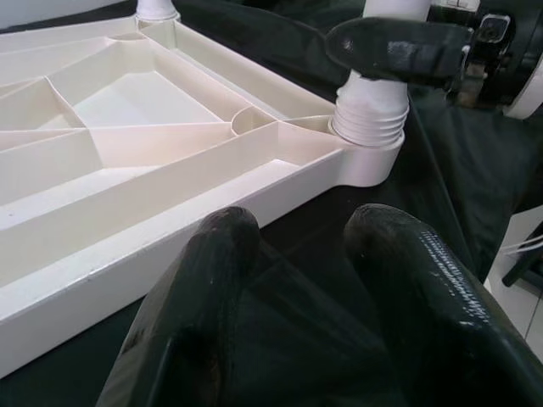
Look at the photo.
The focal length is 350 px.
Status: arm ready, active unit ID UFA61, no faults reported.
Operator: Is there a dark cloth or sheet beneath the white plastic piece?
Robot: Yes, there is.
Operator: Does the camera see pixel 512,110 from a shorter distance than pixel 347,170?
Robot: Yes.
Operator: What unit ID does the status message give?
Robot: UFA61
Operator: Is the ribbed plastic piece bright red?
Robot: No, it is white.
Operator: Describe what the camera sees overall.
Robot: A white plastic piece with raised ribs and ridged posts at its corners lies on a dark sheet. Two dark gripper fingers reach in from the bottom of the view, and part of another black device is at the upper right. A bit of pale tiled floor shows at the right edge.
